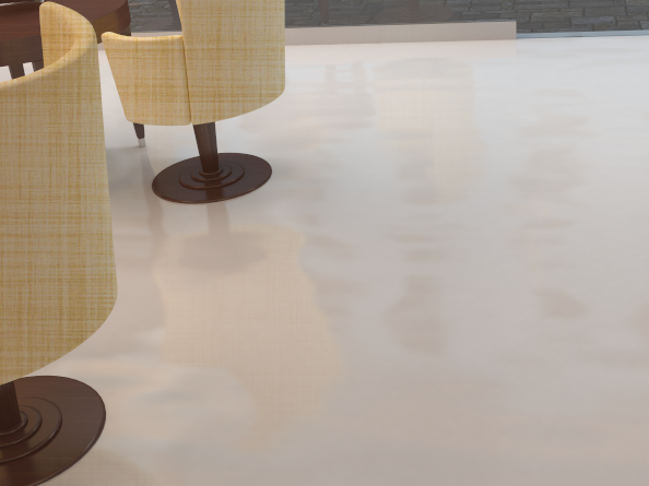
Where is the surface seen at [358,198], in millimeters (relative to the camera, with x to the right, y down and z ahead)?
(126, -165, 3551)

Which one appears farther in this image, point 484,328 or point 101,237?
point 484,328

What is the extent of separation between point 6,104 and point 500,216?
1.94m

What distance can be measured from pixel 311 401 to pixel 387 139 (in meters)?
1.78

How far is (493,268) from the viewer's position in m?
3.01

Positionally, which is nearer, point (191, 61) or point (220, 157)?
point (191, 61)

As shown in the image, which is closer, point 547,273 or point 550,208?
point 547,273

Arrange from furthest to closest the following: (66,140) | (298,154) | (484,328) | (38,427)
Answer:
(298,154) → (484,328) → (38,427) → (66,140)

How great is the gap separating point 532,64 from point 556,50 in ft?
0.83

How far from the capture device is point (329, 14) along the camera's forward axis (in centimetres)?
531

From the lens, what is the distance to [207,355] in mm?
2731

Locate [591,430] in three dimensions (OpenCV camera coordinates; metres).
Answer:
(0.63, 0.44, 2.30)

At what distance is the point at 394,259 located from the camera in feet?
10.2

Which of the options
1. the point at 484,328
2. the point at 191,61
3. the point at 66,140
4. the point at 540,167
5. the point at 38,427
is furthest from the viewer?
the point at 540,167

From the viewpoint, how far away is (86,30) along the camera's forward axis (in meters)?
2.13

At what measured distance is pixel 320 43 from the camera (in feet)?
17.7

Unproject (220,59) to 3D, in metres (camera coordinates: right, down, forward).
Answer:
(-0.36, -0.63, 3.29)

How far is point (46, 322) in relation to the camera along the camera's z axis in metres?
2.07

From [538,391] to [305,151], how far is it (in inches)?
72.2

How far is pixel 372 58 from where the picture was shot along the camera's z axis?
507 centimetres

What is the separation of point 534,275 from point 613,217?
1.54 feet

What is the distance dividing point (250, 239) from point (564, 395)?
1302 millimetres

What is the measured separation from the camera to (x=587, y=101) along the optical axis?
422 centimetres
